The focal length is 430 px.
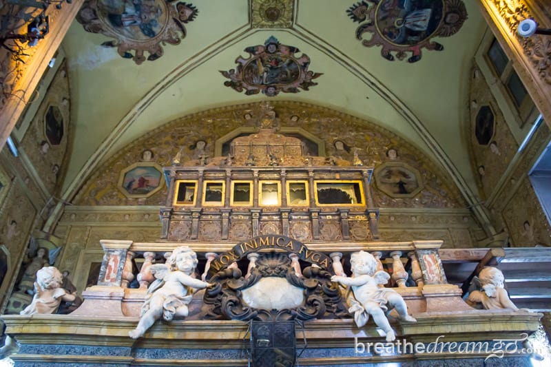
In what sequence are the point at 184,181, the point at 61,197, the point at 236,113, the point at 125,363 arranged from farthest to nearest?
the point at 236,113 → the point at 61,197 → the point at 184,181 → the point at 125,363

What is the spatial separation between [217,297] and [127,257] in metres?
1.35

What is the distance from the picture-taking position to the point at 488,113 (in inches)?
445

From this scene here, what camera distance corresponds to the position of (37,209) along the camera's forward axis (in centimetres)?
1074

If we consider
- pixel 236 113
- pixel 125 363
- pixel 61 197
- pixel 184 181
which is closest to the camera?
pixel 125 363

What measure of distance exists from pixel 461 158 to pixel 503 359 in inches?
346

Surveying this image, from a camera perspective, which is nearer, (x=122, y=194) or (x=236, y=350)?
(x=236, y=350)

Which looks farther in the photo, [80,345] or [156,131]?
[156,131]

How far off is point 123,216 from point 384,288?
8535 mm

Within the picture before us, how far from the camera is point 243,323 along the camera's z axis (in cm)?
470

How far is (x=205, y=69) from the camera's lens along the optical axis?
12.5 meters

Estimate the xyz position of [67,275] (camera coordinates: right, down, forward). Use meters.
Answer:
(-4.94, 2.18, 10.15)

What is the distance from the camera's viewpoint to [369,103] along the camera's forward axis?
43.0 feet

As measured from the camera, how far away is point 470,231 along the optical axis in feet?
37.7

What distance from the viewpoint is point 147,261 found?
5438 mm

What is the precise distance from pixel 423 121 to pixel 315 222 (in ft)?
20.4

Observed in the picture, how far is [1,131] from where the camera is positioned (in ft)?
16.1

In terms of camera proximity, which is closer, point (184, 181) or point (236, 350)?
point (236, 350)

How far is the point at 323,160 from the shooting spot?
32.7ft

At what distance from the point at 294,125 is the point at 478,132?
5.31 meters

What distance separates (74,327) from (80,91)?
900 cm

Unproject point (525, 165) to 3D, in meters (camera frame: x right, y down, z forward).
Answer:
(5.77, -0.41, 9.85)

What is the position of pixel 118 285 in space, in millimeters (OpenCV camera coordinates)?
(-1898, 1235, 5164)
